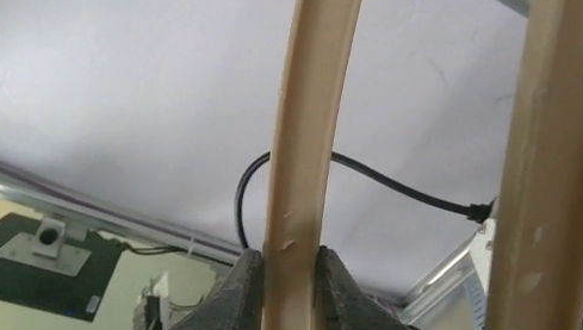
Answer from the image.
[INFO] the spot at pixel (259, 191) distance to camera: 72.5 cm
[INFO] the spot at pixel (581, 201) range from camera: 9.5 cm
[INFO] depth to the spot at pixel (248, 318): 9.3 cm
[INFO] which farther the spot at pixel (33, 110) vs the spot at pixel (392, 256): the spot at pixel (392, 256)
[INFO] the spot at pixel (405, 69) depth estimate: 58.9 cm
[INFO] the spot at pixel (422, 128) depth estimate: 63.8 cm
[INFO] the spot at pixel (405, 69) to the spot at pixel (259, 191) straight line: 26.5 cm
